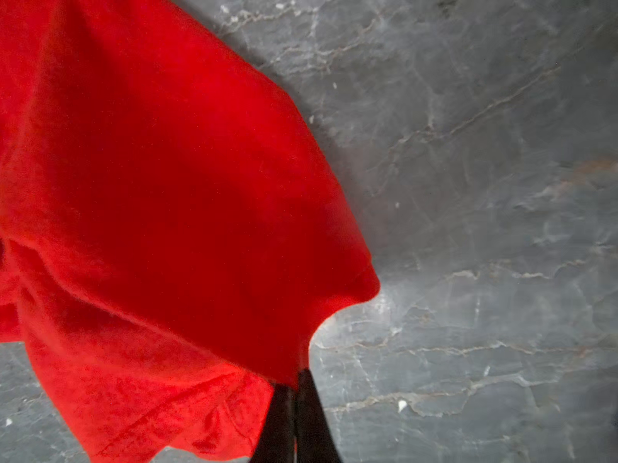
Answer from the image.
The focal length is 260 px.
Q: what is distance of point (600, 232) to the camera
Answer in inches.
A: about 5.0 inches
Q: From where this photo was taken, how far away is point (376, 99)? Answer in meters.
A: about 0.115 meters
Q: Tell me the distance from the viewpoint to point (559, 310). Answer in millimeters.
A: about 136 millimeters
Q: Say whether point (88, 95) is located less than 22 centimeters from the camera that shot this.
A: yes
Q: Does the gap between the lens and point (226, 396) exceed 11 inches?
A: no
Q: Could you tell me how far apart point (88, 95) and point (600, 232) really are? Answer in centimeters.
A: about 23.3 centimeters
